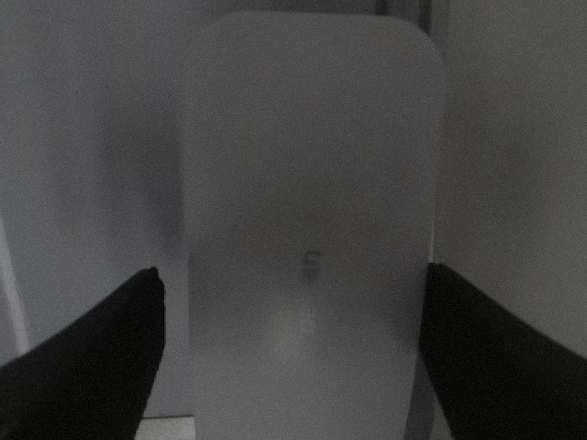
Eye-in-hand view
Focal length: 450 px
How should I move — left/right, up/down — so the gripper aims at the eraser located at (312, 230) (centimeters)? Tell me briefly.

0.5 cm to the right and 2.0 cm up, roughly.

